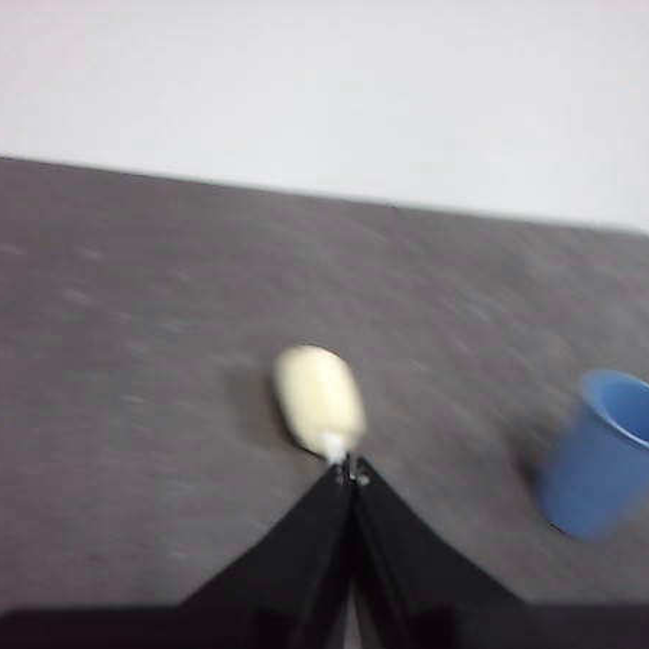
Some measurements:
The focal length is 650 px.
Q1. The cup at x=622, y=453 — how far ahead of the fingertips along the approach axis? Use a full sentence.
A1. The approach-axis offset between the TCP and the cup at x=622, y=453 is 25.8 centimetres.

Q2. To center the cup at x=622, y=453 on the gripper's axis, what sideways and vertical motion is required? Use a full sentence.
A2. The in-plane displacement from the gripper axis to the cup at x=622, y=453 amounts to 17.5 centimetres to the right and 14.0 centimetres down.

